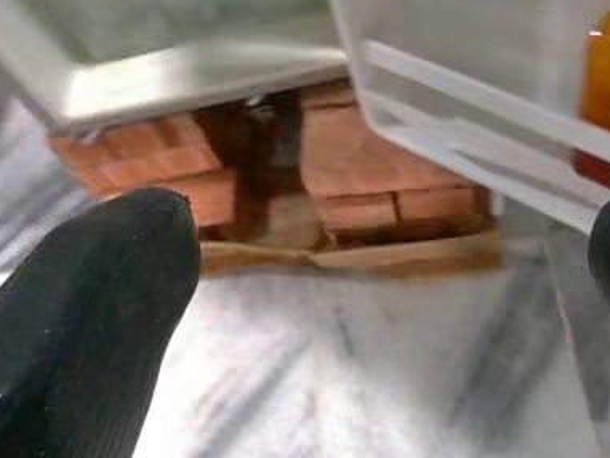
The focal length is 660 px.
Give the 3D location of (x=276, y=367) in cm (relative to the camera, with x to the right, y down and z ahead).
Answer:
(-3.7, 17.8, 85.9)

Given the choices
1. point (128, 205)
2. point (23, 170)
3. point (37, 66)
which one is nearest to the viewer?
point (128, 205)

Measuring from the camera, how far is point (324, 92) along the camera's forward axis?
2.629 feet

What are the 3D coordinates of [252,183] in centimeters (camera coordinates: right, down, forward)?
(-7.9, -7.0, 98.6)

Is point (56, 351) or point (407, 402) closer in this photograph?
point (56, 351)

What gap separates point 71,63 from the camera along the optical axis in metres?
0.838

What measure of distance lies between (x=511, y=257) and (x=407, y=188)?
18.9 centimetres

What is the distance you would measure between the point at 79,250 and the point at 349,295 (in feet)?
2.674

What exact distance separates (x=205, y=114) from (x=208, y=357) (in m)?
0.327

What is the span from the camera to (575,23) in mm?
450

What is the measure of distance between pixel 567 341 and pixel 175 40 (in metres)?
0.616

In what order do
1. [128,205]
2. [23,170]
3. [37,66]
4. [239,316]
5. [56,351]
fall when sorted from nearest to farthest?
[56,351] < [128,205] < [37,66] < [239,316] < [23,170]

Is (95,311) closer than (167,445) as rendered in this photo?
Yes

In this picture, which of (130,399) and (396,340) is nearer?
(130,399)

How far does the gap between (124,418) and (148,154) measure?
86.2cm

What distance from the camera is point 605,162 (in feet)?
1.541

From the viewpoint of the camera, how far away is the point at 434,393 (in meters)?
0.791

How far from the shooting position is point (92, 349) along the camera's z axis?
0.070 m

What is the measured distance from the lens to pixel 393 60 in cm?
52.9

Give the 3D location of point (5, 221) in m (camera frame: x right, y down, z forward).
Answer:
(-0.484, -0.013, 1.091)

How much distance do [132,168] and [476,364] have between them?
1.760 ft

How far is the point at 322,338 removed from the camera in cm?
86.2

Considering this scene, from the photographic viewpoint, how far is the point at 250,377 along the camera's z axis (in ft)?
2.827
